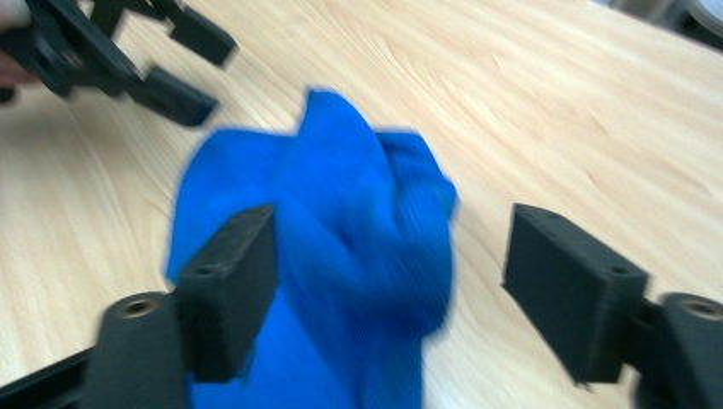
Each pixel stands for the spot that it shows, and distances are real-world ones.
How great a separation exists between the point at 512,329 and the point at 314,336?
96 millimetres

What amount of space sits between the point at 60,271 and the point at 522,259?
222 mm

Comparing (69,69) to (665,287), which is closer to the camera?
(69,69)

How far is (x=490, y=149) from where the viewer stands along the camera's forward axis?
0.255 metres

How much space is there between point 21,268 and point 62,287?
0.028 metres

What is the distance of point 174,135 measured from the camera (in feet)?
0.834

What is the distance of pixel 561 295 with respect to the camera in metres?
0.077

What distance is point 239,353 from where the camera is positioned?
7.3 cm

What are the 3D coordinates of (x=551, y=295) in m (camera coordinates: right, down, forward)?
(0.042, 0.020, 0.081)

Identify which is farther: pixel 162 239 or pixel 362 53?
pixel 362 53

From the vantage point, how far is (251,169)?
0.742 feet

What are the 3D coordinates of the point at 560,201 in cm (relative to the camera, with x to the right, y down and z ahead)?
(12.4, -0.1, 22.9)

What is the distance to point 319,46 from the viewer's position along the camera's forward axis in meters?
0.325

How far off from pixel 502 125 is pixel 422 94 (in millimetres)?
65

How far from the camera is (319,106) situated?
228 millimetres

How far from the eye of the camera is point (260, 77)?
0.295 metres

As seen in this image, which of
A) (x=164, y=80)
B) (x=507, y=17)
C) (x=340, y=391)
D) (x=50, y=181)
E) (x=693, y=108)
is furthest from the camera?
(x=507, y=17)

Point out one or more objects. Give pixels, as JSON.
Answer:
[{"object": "cloth", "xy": [341, 195]}]
